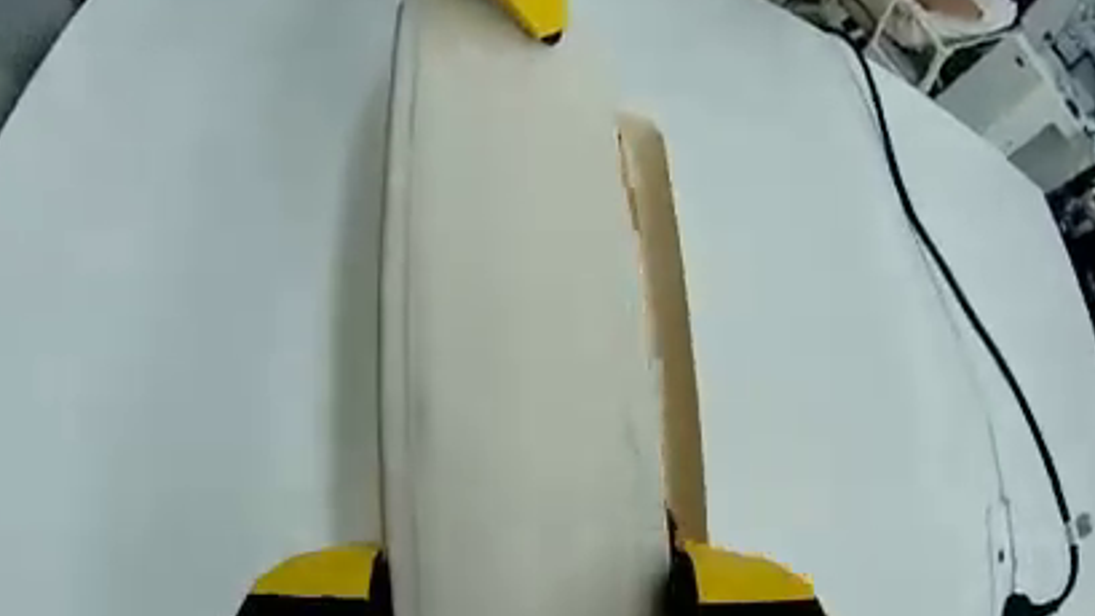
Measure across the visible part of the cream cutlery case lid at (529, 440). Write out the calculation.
Actual size: about 5.5 cm
Edge pixels: (385, 443), (661, 439)
Apparent size = sqrt((661 - 385)^2 + (443 - 439)^2) = 276 px
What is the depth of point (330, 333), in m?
0.18
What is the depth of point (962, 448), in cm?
27.6
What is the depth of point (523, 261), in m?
0.12
